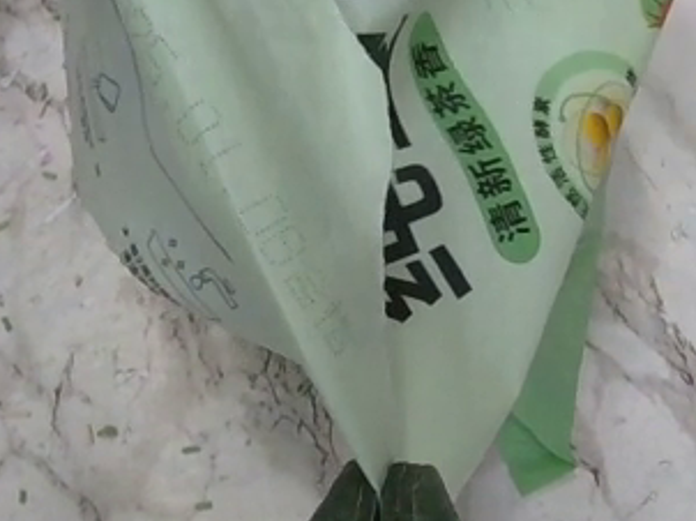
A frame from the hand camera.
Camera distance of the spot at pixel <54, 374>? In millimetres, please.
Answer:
304
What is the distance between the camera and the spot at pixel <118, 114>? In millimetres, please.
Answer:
177
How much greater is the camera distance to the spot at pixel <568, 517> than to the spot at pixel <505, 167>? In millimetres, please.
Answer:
79
